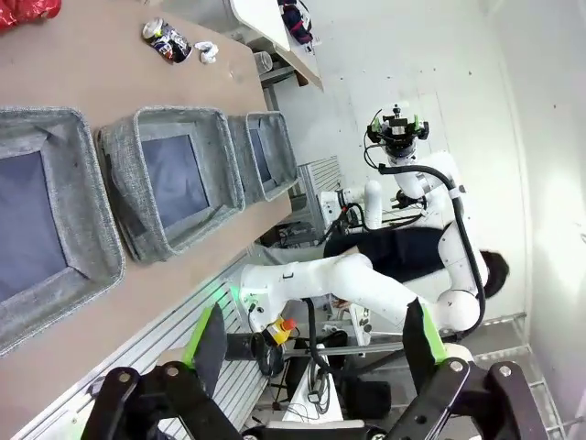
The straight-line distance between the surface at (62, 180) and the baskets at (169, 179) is 235 mm.
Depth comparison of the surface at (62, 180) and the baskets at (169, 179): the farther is the baskets at (169, 179).
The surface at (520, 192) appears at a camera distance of 3024 mm.
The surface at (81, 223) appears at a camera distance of 373 mm.
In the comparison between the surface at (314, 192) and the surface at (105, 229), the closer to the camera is the surface at (105, 229).
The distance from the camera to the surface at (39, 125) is 300 mm.
